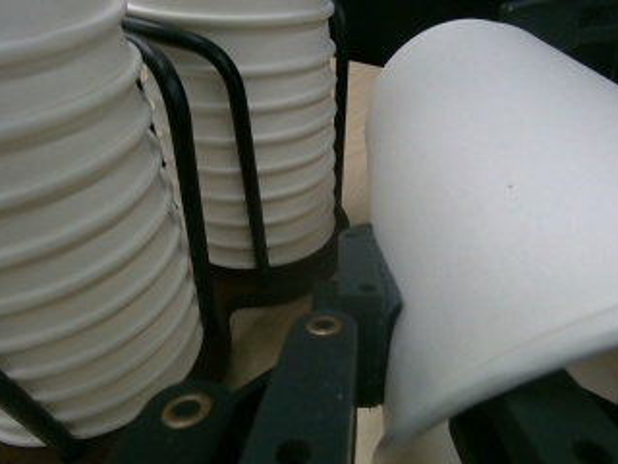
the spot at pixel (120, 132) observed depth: 11 centimetres
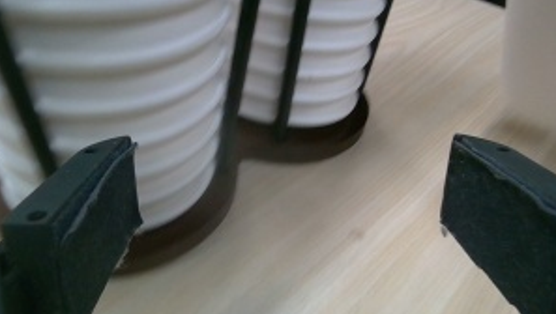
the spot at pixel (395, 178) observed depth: 21 centimetres
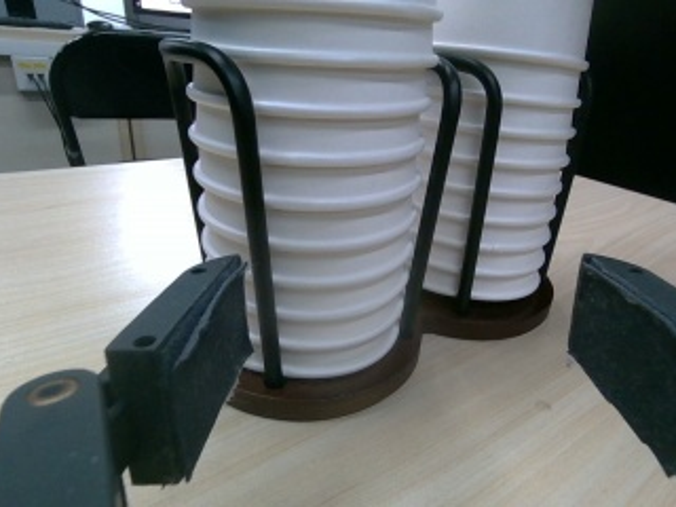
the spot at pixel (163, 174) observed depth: 45 centimetres
